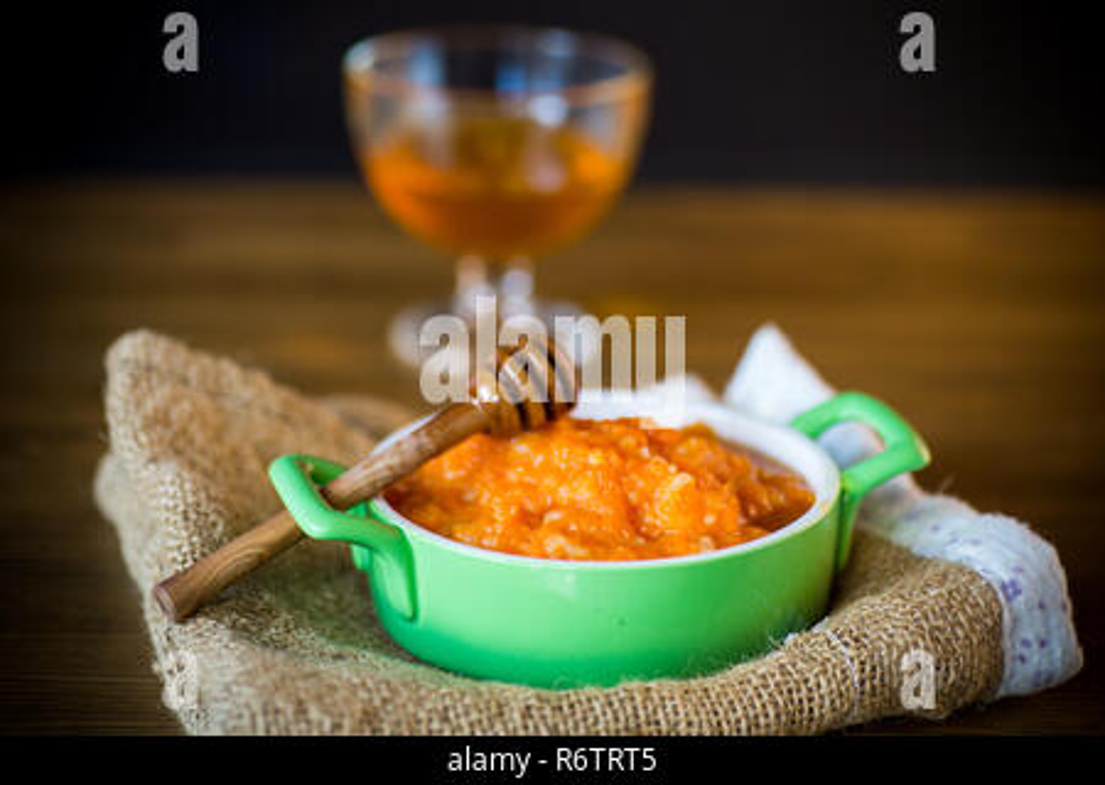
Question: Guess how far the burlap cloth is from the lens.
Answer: Roughly 0.618 metres.

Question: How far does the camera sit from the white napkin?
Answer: Roughly 0.714 metres.

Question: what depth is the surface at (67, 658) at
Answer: Roughly 0.676 metres.

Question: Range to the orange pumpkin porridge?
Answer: Roughly 0.670 metres.

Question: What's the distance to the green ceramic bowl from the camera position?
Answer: Roughly 0.639 metres.

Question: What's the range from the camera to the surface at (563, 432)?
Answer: Roughly 0.692 metres.

